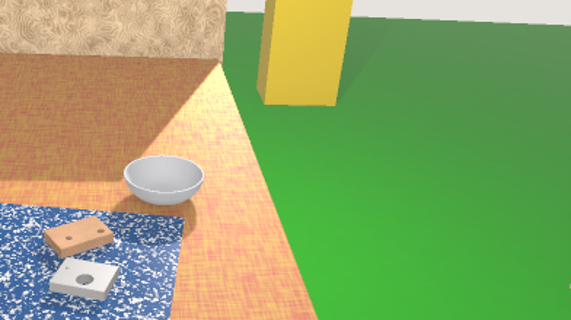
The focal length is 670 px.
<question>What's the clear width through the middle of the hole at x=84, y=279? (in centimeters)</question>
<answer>2</answer>
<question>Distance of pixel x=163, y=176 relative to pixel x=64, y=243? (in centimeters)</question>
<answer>26</answer>
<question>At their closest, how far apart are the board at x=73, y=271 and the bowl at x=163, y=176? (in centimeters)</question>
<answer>17</answer>
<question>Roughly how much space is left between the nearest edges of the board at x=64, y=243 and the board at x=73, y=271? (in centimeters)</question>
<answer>2</answer>
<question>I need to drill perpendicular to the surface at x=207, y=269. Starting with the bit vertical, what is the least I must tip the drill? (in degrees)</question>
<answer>0</answer>
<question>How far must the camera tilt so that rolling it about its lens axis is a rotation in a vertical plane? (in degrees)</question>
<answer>26</answer>
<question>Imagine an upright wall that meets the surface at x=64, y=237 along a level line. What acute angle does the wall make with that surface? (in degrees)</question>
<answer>89</answer>
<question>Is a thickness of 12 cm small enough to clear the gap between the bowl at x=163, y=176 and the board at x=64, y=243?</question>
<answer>Nope</answer>
